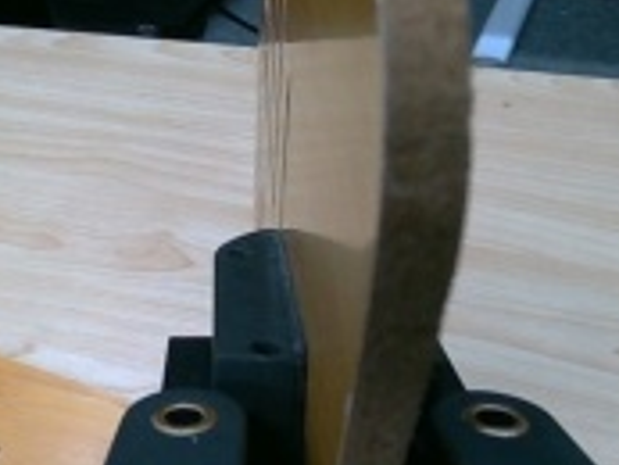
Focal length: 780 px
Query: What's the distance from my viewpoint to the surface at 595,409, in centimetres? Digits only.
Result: 27.4
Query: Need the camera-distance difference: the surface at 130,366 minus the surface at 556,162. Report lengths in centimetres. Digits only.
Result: -6.6
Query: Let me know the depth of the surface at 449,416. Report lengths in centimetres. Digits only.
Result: 7.7
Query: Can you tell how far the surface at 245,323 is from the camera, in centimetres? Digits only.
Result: 9.2
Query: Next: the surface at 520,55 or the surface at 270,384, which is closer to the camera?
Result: surface at 270,384
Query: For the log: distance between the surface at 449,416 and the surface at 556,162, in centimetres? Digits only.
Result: 31.1
